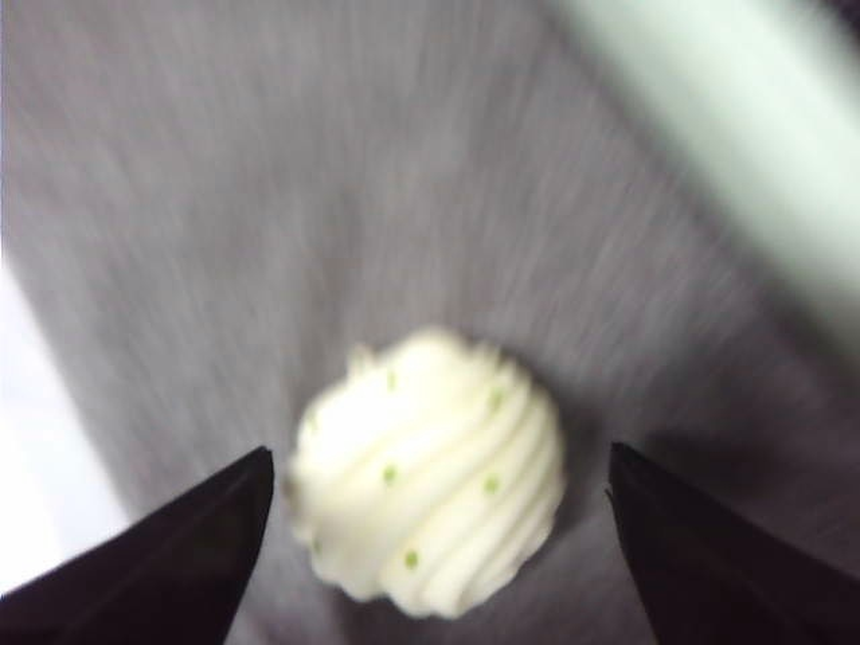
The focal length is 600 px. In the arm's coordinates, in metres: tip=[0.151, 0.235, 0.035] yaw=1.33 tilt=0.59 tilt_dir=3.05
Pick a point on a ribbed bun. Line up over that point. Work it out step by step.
Ribbed bun: at (427, 470)
Spot straight below the gripper: (445, 466)
Gap right in the image ≈ -0.002 m
Gap up in the image ≈ 0.000 m
Image right, in the arm's axes = (cos(yaw), sin(yaw)) = (cos(1.33), sin(1.33)) = (0.238, 0.971)
Image up, in the arm's axes = (-sin(yaw), cos(yaw)) = (-0.971, 0.238)
Move = gap right · image right + gap up · image up = -0.002 · (0.238, 0.971) + 0.000 · (-0.971, 0.238) = (0.000, -0.002) m
Goal = tip + move = (0.151, 0.235) + (0.000, -0.002) = (0.151, 0.233) m
Length of the move = √(0.000² + (-0.002)²) = 0.002 m
Lined up to begin with (within 0.02 m)? 0.002 < 0.02, so yes
